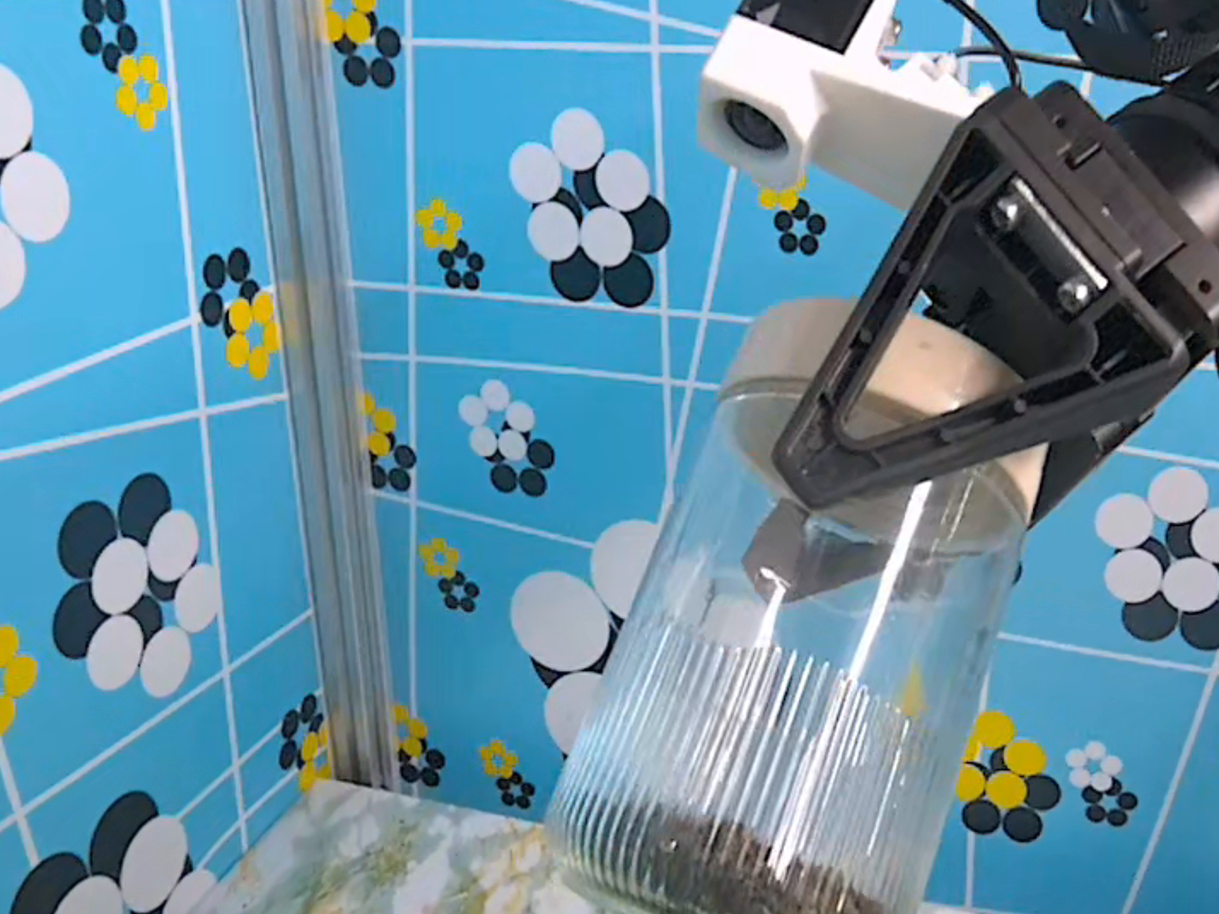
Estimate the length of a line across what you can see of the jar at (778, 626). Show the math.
True size ≈ 7.7 cm
Opposite edges: (645, 573), (977, 707)
Size in the image = √((977 - 645)² + (707 - 573)²) = 358 px
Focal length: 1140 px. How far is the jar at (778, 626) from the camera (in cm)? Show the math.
Depth = focal length · true size / size in the image = 1140 · 7.7 / 358 = 24.5 cm
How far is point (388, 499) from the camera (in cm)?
85.2
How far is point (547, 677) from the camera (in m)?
0.88
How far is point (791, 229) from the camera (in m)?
0.71
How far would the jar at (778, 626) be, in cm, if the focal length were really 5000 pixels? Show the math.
Depth = focal length · true size / size in the image = 5000 · 7.7 / 358 = 107.5 cm
